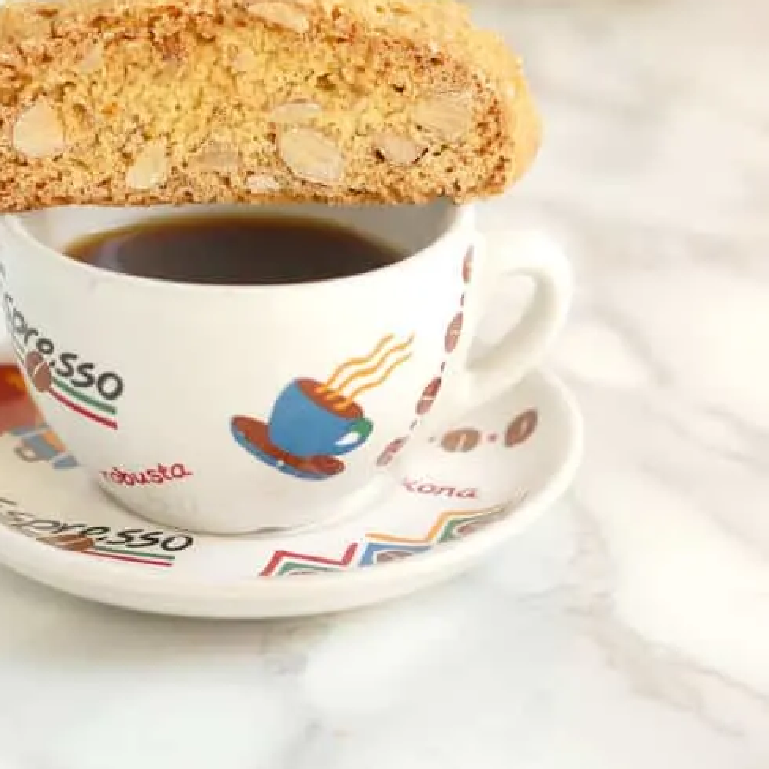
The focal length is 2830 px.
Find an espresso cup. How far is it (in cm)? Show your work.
Pixel: (267, 360)
Opposite edges: (30, 379), (556, 332)
Size in pixels = sqrt((556 - 30)^2 + (379 - 332)^2) = 528 px
Actual size: about 8.2 cm
Depth = focal length * actual size / size in pixels = 2830 * 8.2 / 528 = 44.0 cm
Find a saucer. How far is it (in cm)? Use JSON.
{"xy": [242, 570], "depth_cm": 44.1}
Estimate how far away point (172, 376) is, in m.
0.434
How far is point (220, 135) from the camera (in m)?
0.438
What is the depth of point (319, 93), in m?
0.437
